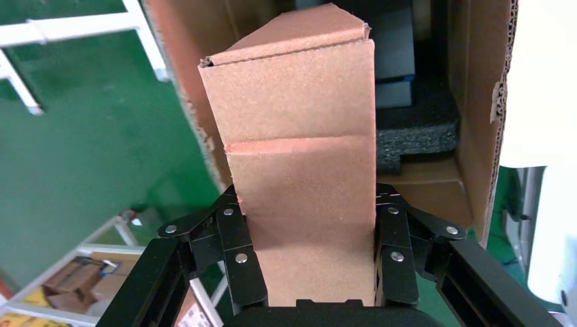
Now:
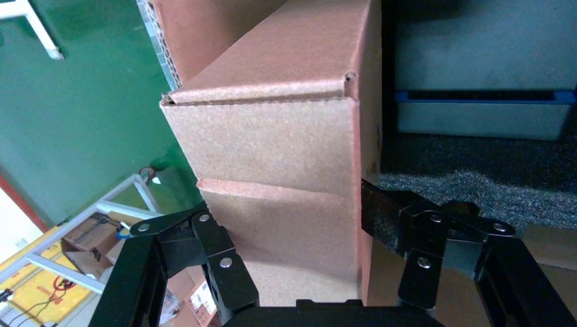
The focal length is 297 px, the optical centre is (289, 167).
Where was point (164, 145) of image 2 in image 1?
[144, 186]
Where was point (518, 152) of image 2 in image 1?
[386, 116]
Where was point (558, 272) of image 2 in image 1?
[418, 186]
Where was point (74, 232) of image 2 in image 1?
[56, 277]
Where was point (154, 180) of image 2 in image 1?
[135, 221]
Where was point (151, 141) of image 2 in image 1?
[130, 182]
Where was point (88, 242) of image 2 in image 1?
[71, 284]
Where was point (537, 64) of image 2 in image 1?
[386, 62]
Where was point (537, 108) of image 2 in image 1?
[393, 88]
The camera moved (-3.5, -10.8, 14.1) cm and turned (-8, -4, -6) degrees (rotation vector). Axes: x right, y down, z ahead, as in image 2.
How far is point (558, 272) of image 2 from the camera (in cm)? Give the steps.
In image 1: (418, 186)
Lens distortion: small
Without the rotation = (418, 186) rotated by (8, 4, 6) degrees = (442, 159)
Shift in x = 442 − 558 = -116 px
Pixels from centre = 442 − 289 = 153 px
Depth = (focal length × move right − pixels from centre × move ahead) / shift = (297 × (-3.5) − 153 × 14.1) / (-116) = (-1039.5 − 2157.3) / (-116) = -3196.8 / (-116) = 27.6 cm
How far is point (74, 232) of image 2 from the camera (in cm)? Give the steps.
In image 1: (56, 277)
Lens distortion: small
Without the rotation = (56, 277) rotated by (8, 4, 6) degrees = (88, 206)
Shift in y = 206 − 232 = -26 px
Pixels from centre = 206 − 167 = 39 px
Depth = (focal length × move down − pixels from centre × move ahead) / shift = (297 × (-10.8) − 39 × 14.1) / (-26) = (-3207.6 − 549.9) / (-26) = -3757.5 / (-26) = 144.5 cm
